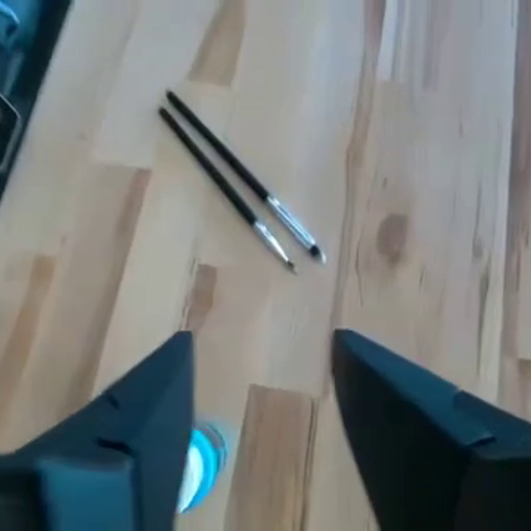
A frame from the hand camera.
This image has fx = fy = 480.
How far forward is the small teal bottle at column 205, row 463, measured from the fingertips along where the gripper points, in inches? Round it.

2

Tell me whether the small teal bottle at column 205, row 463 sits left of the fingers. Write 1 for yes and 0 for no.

1

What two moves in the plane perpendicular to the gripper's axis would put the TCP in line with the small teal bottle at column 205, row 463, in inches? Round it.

left: 1, down: 3

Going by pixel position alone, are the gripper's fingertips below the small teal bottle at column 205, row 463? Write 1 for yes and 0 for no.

0

